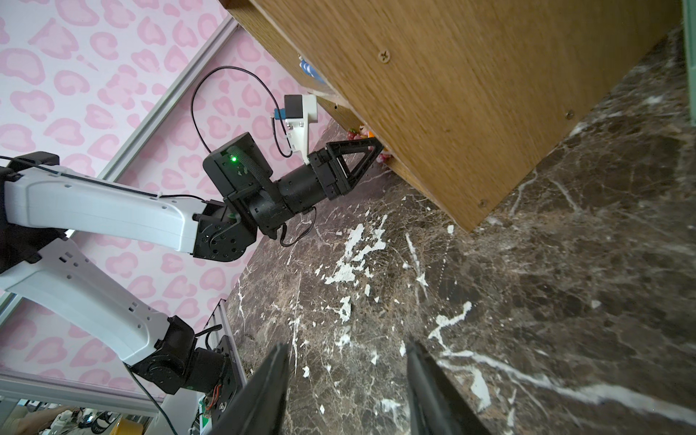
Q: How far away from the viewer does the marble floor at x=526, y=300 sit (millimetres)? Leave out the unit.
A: 179
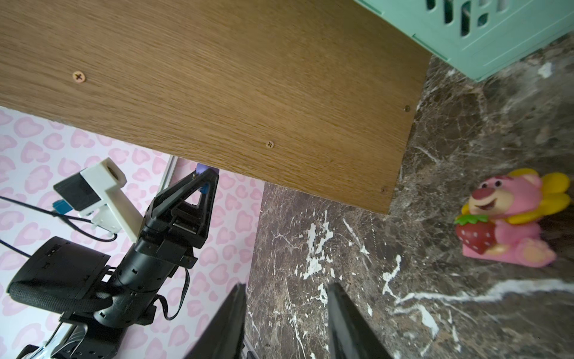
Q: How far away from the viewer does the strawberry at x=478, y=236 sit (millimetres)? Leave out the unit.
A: 130
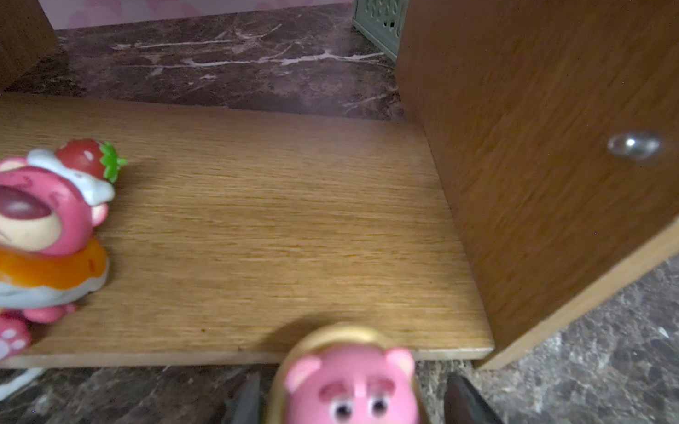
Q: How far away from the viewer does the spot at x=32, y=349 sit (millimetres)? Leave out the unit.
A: 111
